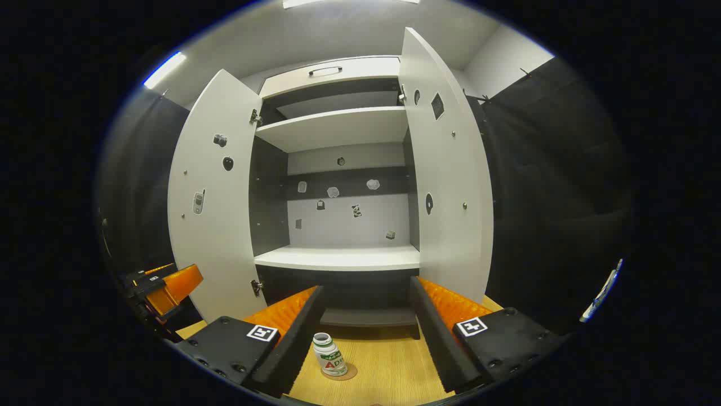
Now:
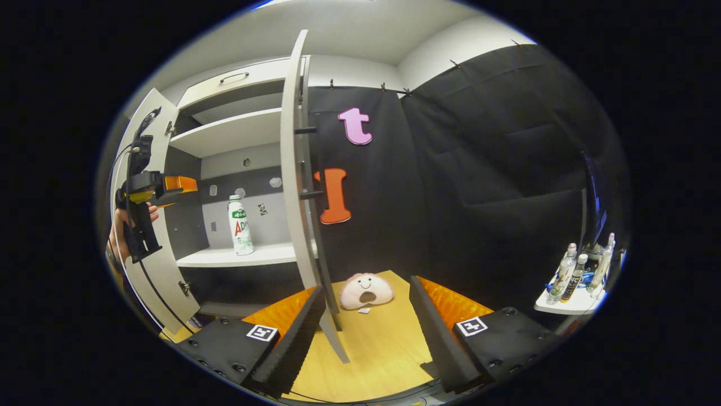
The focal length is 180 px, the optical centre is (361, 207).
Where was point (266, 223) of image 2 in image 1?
[359, 226]
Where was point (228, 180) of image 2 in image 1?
[320, 178]
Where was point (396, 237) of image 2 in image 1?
hidden
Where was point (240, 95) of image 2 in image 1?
[334, 90]
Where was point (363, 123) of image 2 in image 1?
hidden
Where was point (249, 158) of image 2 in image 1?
[344, 157]
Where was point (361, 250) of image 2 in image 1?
hidden
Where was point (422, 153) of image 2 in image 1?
[508, 164]
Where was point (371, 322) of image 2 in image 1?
hidden
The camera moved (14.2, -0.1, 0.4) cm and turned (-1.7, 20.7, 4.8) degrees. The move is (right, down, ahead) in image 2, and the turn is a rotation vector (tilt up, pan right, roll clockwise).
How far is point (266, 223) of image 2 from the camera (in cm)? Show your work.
Same point in image 1: (359, 226)
Lens distortion: too large to triangulate
Estimated depth ≈ 67.8 cm
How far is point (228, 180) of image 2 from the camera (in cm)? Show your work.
Same point in image 1: (320, 178)
Lens distortion: too large to triangulate
Estimated depth ≈ 61.9 cm
